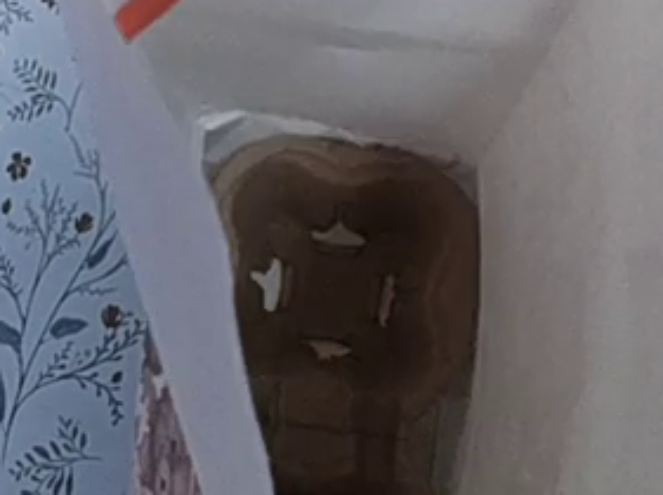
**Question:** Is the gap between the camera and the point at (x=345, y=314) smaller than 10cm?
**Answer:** No

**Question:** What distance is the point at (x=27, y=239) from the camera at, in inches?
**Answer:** 16.0in

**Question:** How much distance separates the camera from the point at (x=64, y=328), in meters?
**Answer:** 0.388m

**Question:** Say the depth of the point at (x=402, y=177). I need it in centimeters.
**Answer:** 28.6cm

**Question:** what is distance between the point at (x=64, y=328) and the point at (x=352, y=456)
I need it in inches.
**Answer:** 7.1in

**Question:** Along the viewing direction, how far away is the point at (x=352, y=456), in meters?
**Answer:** 0.283m

